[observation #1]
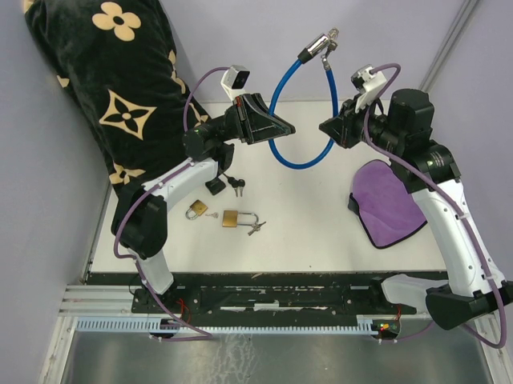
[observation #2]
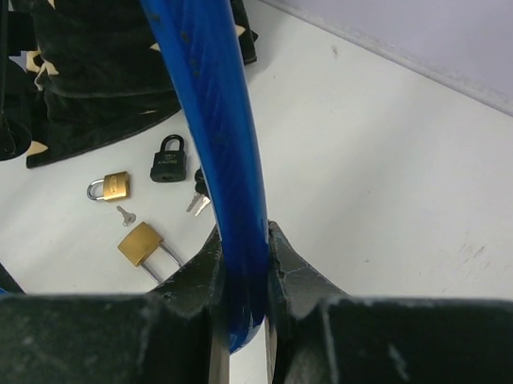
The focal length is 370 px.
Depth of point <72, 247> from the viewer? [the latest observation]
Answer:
It's about 591 mm away.
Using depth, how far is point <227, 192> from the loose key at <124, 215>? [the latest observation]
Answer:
Straight line: 559 mm.
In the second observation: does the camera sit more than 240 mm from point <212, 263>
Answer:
no
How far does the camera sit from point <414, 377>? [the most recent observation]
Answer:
The camera is 31 mm from point <414, 377>.
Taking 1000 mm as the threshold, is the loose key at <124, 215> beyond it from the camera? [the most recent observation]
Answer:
no
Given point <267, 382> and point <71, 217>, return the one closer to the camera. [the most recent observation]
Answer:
Point <267, 382> is closer to the camera.
